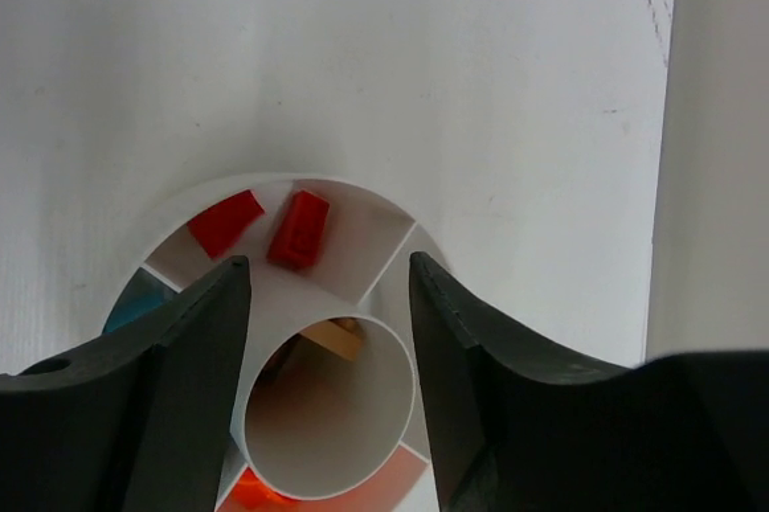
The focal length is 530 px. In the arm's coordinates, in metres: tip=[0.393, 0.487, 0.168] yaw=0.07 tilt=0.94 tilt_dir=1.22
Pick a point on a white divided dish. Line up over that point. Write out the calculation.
White divided dish: at (359, 274)
Going straight down, the gripper lands at: (239, 235)
Offset right in the image: about 0.036 m
Offset up in the image: about -0.014 m
Image right, in the arm's axes = (cos(yaw), sin(yaw)) = (cos(0.07), sin(0.07)) = (0.998, 0.070)
Image up, in the arm's axes = (-sin(yaw), cos(yaw)) = (-0.070, 0.998)
Move = offset right * image right + offset up * image up = 0.036 * (0.998, 0.070) + (-0.014) * (-0.070, 0.998) = (0.037, -0.011) m
Target = tip + move = (0.393, 0.487) + (0.037, -0.011) = (0.430, 0.476) m
Length of the move = sqrt(0.037^2 + (-0.011)^2) = 0.039 m
Already lined up (within 0.02 m)? 0.039 >= 0.02, so no
